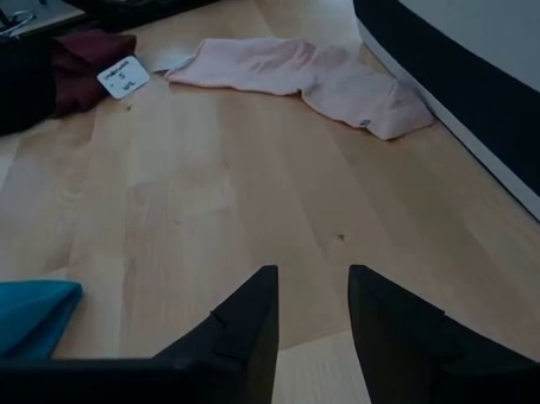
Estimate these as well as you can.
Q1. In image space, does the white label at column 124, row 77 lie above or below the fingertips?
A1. above

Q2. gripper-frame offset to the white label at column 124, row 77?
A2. 186mm to the left / 50mm up / 368mm forward

